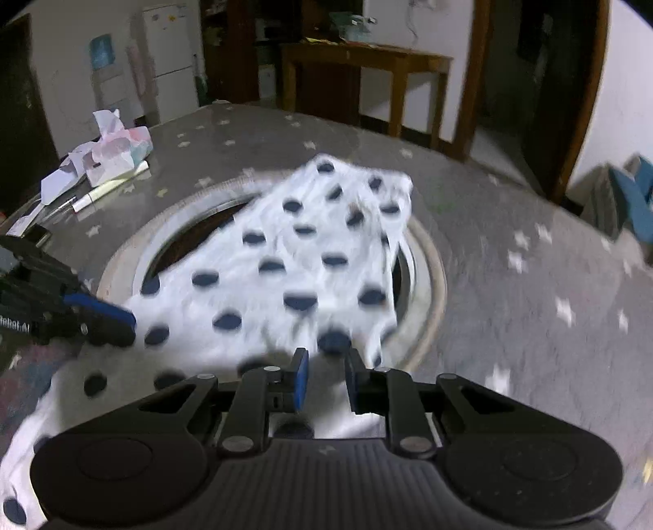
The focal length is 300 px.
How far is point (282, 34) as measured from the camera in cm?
289.6

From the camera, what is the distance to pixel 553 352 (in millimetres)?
193

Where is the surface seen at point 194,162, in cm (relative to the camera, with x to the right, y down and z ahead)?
(-20.2, -18.4, 41.0)

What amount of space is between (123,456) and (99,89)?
3679 mm

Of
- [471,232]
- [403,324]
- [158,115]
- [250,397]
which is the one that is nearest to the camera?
[250,397]

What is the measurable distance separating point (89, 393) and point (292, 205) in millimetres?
260

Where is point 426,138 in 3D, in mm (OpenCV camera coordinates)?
(742, -1058, 1969)

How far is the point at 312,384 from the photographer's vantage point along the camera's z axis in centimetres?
16.4

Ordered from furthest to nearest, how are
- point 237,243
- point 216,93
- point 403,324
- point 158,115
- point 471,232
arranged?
point 216,93 > point 158,115 > point 471,232 > point 237,243 > point 403,324

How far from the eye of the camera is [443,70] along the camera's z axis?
4.736ft

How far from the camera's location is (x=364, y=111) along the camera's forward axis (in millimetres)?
2143

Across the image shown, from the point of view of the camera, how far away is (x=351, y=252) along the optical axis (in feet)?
0.85

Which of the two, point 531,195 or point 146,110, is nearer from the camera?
point 531,195

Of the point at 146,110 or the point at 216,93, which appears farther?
the point at 216,93

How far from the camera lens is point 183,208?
32.5cm

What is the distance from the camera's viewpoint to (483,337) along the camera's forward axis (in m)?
0.21

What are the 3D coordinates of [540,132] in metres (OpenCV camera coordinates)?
(1.784, -1.243, 1.825)

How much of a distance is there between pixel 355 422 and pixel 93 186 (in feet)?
1.56

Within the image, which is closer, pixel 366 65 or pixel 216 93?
pixel 366 65

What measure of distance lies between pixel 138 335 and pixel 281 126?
0.46 metres

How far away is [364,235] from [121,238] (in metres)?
0.27

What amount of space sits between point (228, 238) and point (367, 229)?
0.13m

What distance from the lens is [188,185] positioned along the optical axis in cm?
35.9
